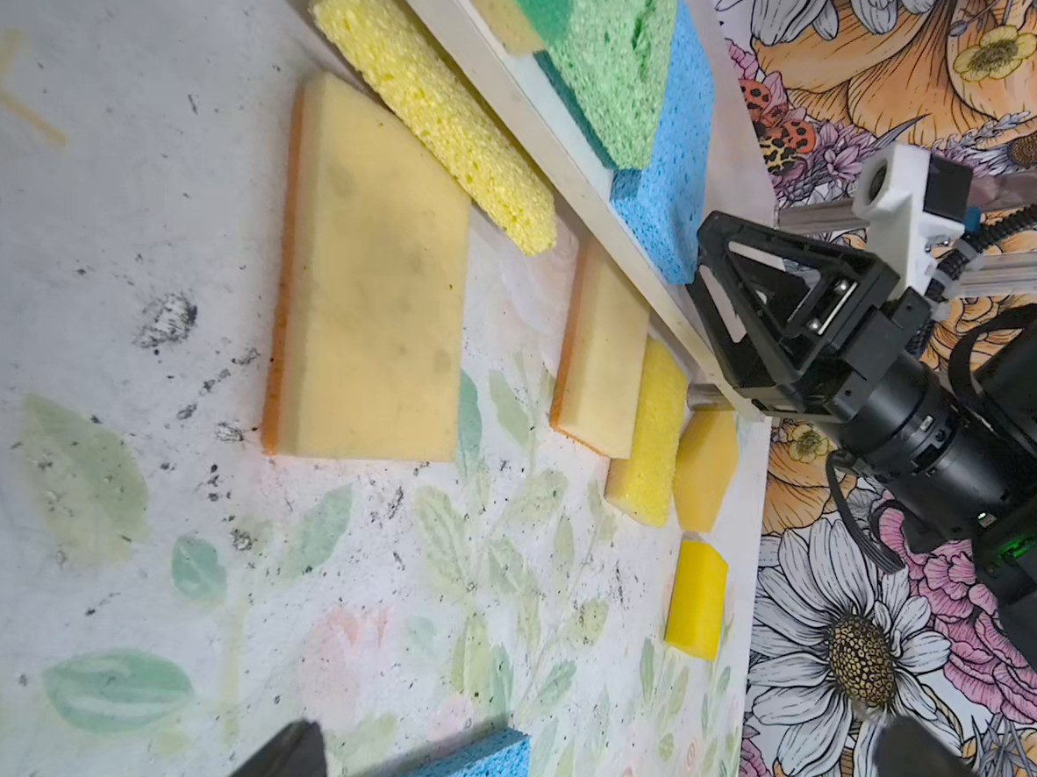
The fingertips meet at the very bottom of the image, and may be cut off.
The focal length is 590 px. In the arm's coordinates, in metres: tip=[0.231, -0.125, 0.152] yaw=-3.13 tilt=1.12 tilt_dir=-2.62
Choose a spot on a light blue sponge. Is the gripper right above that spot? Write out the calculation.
Light blue sponge: pixel (657, 196)
Spot straight below the gripper: (136, 617)
Error right in the picture: about 0.172 m
Error up in the picture: about 0.146 m
Picture right, in the arm's axes = (cos(yaw), sin(yaw)) = (cos(-3.13), sin(-3.13)) = (-1.000, -0.012)
Picture up, in the arm's axes = (-sin(yaw), cos(yaw)) = (0.012, -1.000)
Move = error right * picture right + error up * picture up = 0.172 * (-1.000, -0.012) + 0.146 * (0.012, -1.000) = (-0.170, -0.148) m
Target = tip + move = (0.231, -0.125) + (-0.170, -0.148) = (0.061, -0.273) m
Distance to move = sqrt((-0.170)^2 + (-0.148)^2) = 0.225 m
Lined up (within 0.02 m)? 0.225 >= 0.02, so no
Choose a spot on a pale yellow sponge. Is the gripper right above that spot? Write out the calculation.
Pale yellow sponge: pixel (640, 477)
Spot straight below the gripper: (136, 617)
Error right in the picture: about 0.286 m
Error up in the picture: about 0.012 m
Picture right, in the arm's axes = (cos(yaw), sin(yaw)) = (cos(-3.13), sin(-3.13)) = (-1.000, -0.012)
Picture up, in the arm's axes = (-sin(yaw), cos(yaw)) = (0.012, -1.000)
Move = error right * picture right + error up * picture up = 0.286 * (-1.000, -0.012) + 0.012 * (0.012, -1.000) = (-0.286, -0.015) m
Target = tip + move = (0.231, -0.125) + (-0.286, -0.015) = (-0.055, -0.140) m
Distance to move = sqrt((-0.286)^2 + (-0.015)^2) = 0.286 m
Lined up (within 0.02 m)? 0.286 >= 0.02, so no
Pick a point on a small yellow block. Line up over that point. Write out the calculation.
Small yellow block: pixel (698, 583)
Spot straight below the gripper: (136, 617)
Error right in the picture: about 0.409 m
Error up in the picture: about -0.086 m (measured parallel to the ground, though from here the point appears above the landing spot)
Picture right, in the arm's axes = (cos(yaw), sin(yaw)) = (cos(-3.13), sin(-3.13)) = (-1.000, -0.012)
Picture up, in the arm's axes = (-sin(yaw), cos(yaw)) = (0.012, -1.000)
Move = error right * picture right + error up * picture up = 0.409 * (-1.000, -0.012) + (-0.086) * (0.012, -1.000) = (-0.410, 0.081) m
Target = tip + move = (0.231, -0.125) + (-0.410, 0.081) = (-0.179, -0.044) m
Distance to move = sqrt((-0.410)^2 + 0.081^2) = 0.418 m
Already lined up (within 0.02 m)? 0.418 >= 0.02, so no
